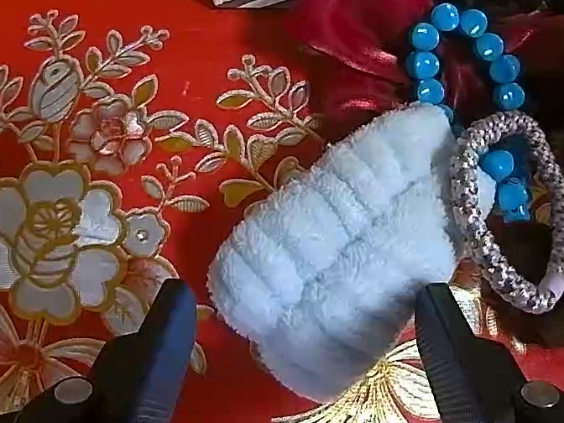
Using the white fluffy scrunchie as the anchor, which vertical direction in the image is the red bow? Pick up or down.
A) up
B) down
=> A
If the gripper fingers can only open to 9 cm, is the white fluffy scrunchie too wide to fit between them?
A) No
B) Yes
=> A
